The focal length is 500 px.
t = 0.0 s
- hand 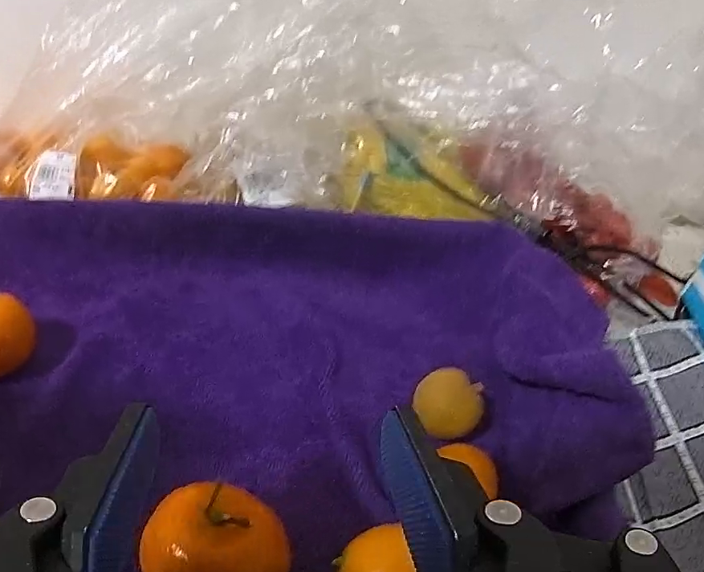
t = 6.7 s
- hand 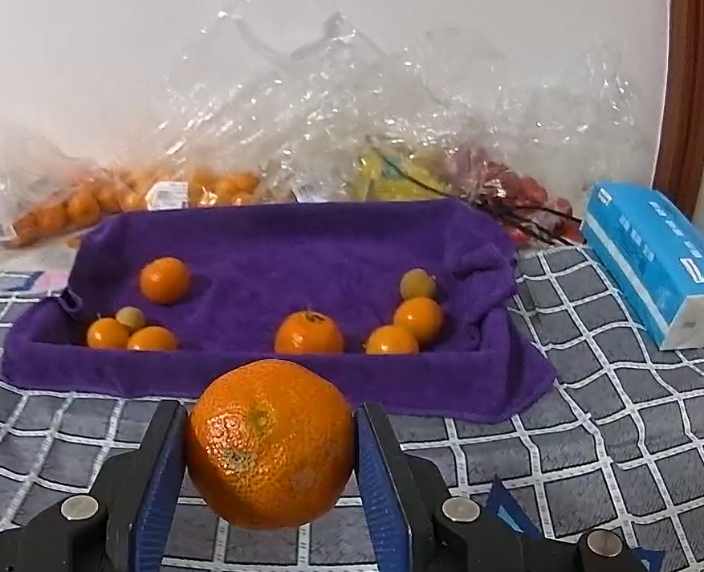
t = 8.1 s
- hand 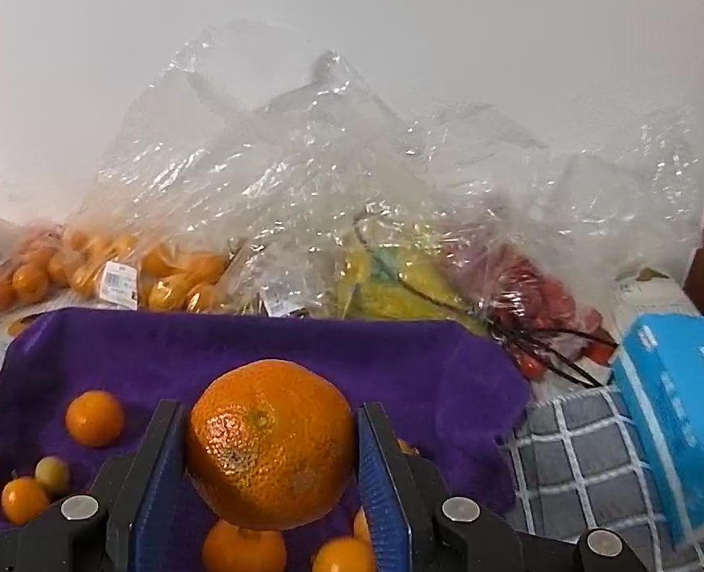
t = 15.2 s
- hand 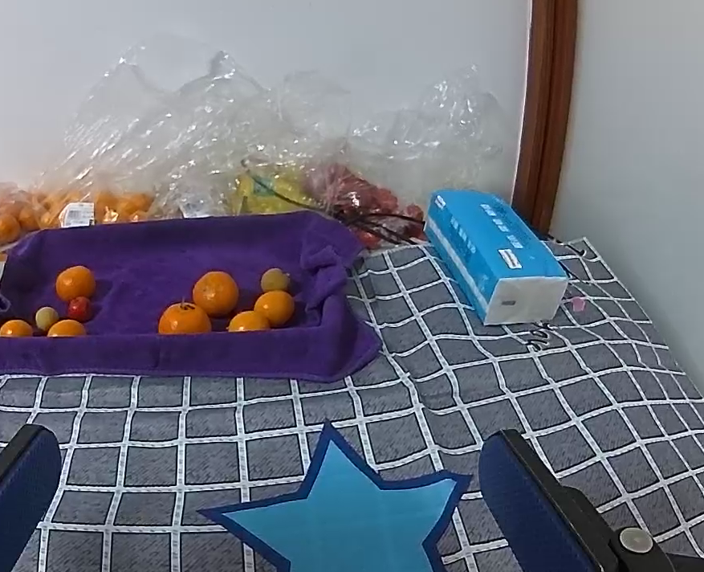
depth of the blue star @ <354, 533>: 270 mm
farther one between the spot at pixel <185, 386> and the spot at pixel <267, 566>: the spot at pixel <185, 386>
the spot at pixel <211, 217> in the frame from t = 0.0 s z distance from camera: 255 mm
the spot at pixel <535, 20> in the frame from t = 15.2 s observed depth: 615 mm
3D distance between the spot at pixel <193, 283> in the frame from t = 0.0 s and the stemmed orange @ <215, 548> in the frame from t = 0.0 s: 162 mm
